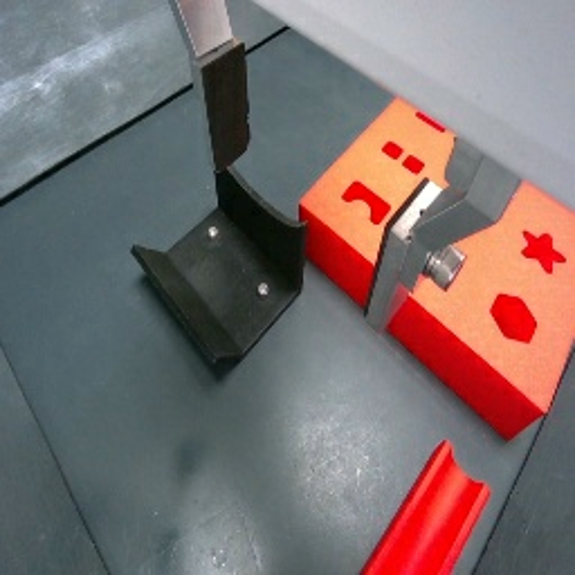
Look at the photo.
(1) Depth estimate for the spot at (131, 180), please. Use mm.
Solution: around 408 mm
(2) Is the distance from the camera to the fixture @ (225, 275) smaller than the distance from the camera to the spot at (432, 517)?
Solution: no
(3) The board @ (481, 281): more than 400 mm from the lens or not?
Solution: no
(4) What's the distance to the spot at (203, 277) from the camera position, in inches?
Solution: around 13.4 in
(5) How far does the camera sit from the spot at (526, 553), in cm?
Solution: around 22.8 cm
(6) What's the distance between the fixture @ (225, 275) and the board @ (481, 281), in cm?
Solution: around 22.8 cm
